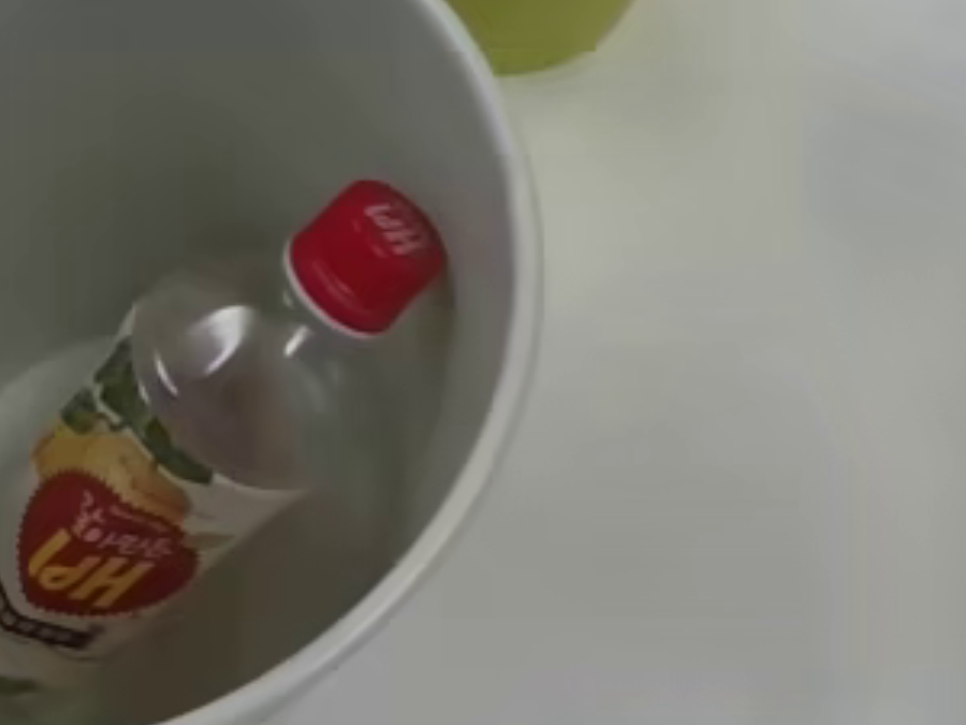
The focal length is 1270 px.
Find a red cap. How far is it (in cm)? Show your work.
Pixel: (365, 259)
Opposite edges: (316, 306), (414, 208)
Size in pixels = sqrt((414 - 316)^2 + (306 - 208)^2) = 139 px
True size ≈ 3.3 cm
Depth = focal length * true size / size in pixels = 1270 * 3.3 / 139 = 30.2 cm
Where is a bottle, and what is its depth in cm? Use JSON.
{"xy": [204, 410], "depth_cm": 30.9}
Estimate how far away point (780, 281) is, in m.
0.531
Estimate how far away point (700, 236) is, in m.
0.533
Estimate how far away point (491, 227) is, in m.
0.270
